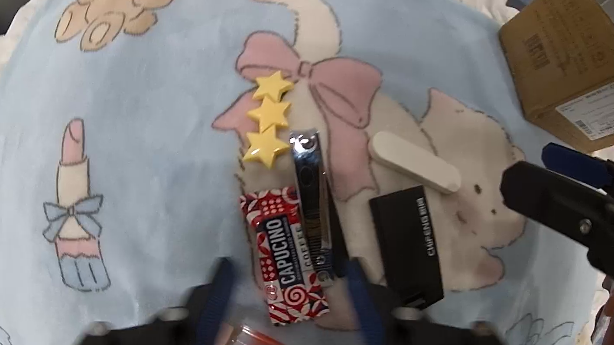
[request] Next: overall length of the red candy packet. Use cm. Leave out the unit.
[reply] 6.1
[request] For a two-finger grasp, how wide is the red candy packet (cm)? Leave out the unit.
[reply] 2.1
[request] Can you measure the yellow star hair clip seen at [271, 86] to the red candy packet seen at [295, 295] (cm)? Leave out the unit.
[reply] 9.8
